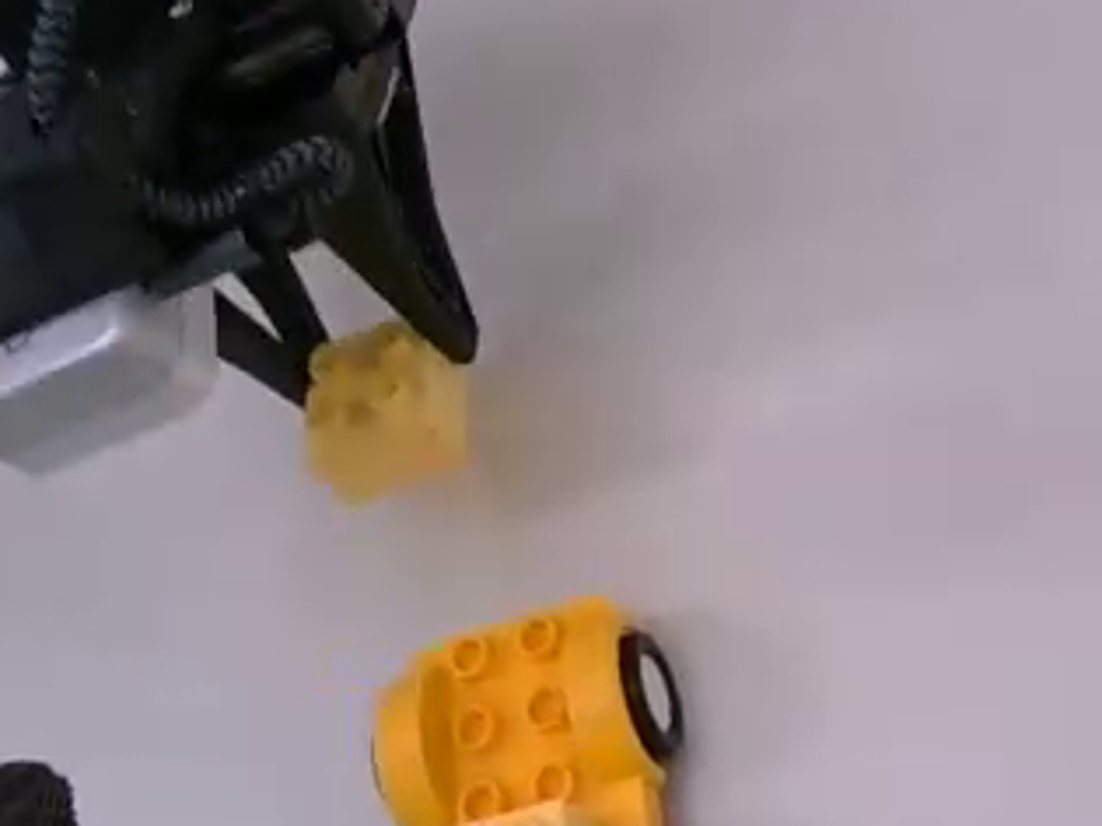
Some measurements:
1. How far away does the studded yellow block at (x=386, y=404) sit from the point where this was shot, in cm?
~31.3 cm
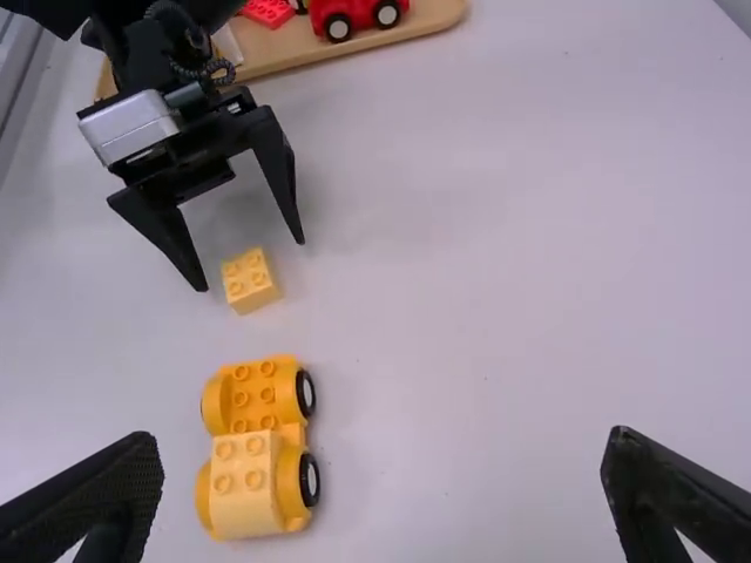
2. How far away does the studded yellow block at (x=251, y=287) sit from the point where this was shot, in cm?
~30.6 cm
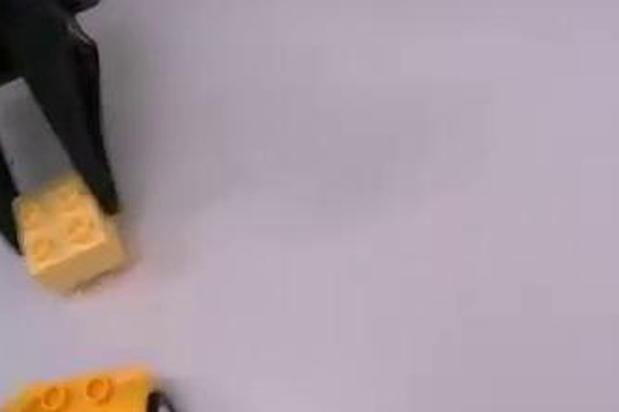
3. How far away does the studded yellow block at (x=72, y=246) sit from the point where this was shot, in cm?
~28.4 cm
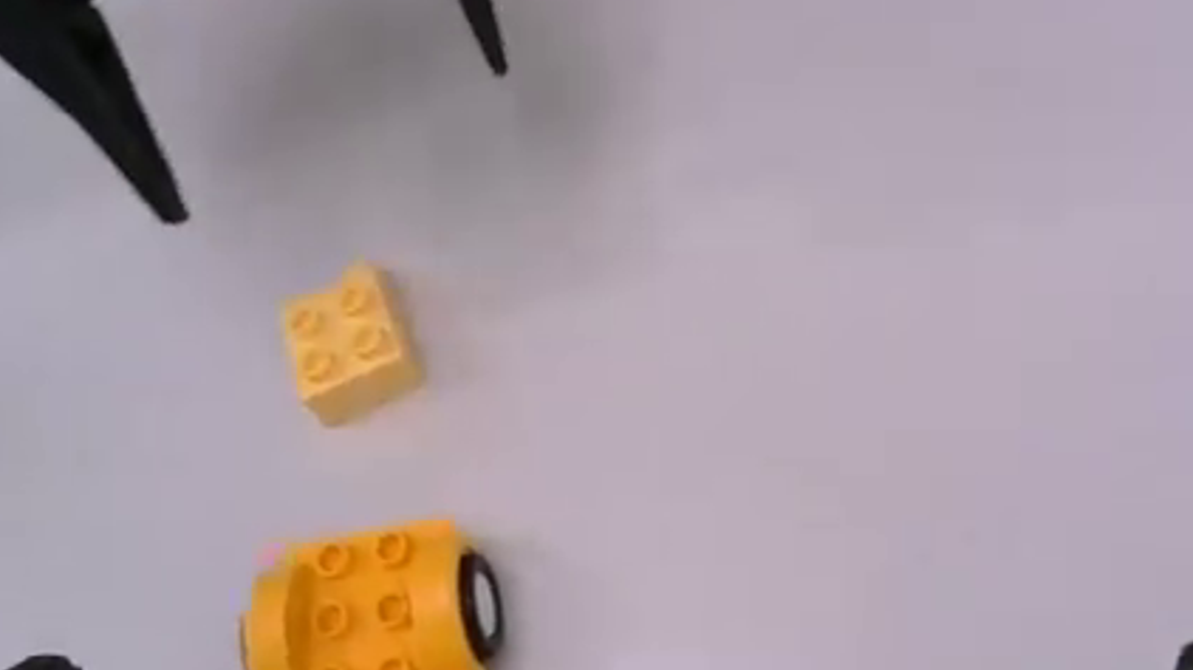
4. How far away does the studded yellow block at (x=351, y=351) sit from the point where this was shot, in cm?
~32.2 cm
